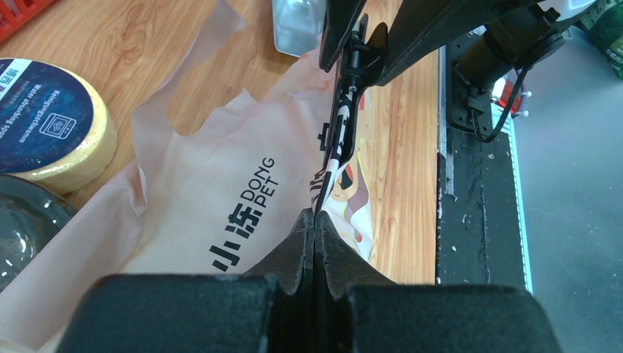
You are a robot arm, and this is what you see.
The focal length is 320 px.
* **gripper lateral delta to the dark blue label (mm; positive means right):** -200
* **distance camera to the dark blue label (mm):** 234
